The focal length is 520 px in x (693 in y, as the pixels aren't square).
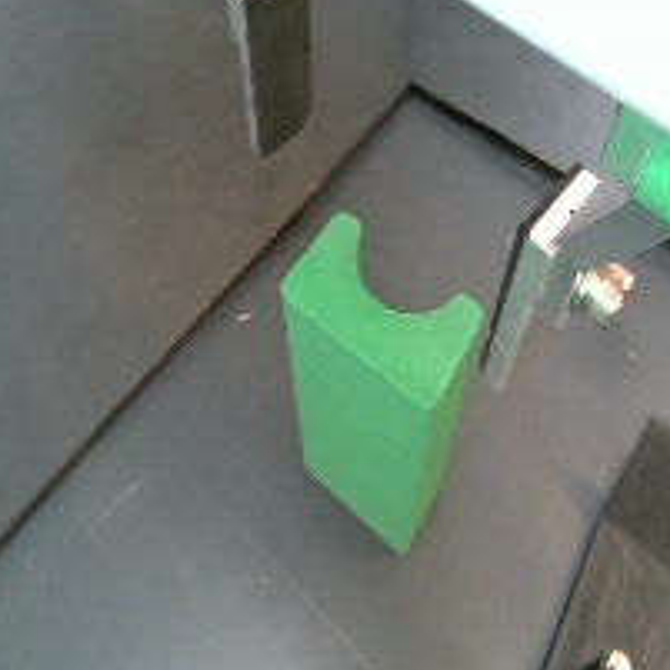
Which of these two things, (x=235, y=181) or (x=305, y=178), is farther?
(x=305, y=178)

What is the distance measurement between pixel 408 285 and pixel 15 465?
0.685 ft

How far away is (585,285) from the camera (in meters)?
0.11

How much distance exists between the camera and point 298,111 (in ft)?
0.54

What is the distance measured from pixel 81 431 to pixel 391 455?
0.16 metres

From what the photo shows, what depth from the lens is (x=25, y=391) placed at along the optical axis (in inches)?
9.39

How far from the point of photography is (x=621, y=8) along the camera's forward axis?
6.4 cm

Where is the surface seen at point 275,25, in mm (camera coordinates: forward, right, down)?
(148, -17, -66)

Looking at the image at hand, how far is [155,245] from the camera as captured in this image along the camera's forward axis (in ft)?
0.89

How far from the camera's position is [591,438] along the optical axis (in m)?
0.26

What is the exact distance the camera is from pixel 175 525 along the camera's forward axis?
0.24 m

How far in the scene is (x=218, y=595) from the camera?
0.23 m

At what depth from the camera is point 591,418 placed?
0.26m

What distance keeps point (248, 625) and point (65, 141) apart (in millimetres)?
186

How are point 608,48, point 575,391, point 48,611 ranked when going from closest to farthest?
point 608,48 → point 48,611 → point 575,391

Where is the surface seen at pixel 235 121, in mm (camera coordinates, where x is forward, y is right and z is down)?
(295, -56, -90)

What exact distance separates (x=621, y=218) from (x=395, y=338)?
7.9 cm

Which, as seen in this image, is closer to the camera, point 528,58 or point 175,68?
point 175,68

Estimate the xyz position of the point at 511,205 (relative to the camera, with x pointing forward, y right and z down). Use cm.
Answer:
(32.9, 11.2, -6.2)

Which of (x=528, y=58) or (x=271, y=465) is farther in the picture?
(x=528, y=58)

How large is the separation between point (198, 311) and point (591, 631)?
219 mm

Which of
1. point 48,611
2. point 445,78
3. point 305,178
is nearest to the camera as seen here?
point 48,611

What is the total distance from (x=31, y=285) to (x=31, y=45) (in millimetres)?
82
